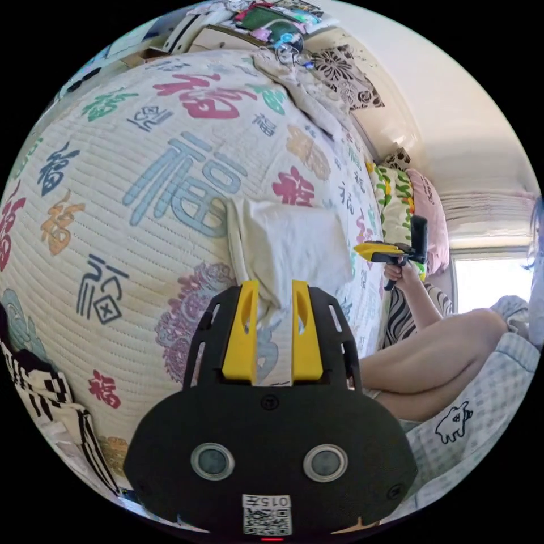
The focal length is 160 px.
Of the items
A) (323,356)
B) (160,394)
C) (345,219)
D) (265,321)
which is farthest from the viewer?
(345,219)

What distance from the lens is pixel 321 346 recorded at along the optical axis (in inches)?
2.79

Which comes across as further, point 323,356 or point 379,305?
point 379,305

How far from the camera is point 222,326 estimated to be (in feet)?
0.26

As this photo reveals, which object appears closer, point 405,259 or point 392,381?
point 392,381

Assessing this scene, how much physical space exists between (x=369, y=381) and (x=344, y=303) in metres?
0.20

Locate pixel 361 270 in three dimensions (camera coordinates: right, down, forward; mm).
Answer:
(272, -21, 451)

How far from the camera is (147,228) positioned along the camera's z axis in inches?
4.79

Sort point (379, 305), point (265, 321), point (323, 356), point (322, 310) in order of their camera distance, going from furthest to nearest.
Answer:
1. point (379, 305)
2. point (265, 321)
3. point (322, 310)
4. point (323, 356)

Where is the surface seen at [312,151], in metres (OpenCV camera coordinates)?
(0.100, -0.332, 0.333)

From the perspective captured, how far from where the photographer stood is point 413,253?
0.29 metres

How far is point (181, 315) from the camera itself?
143mm

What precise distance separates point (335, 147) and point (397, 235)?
0.61 meters

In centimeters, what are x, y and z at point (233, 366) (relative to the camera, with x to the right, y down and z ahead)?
(-1.8, 4.0, 6.2)

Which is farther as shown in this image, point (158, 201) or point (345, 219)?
point (345, 219)

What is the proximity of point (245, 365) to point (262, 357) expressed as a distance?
0.530 feet

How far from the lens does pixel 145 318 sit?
0.388 ft

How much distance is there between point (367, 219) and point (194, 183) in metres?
0.62

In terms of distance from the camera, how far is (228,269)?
181 mm

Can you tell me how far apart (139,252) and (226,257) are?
0.10m

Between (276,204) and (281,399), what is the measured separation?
0.763ft

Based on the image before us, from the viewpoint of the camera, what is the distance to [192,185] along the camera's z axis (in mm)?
154

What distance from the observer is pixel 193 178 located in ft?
0.50
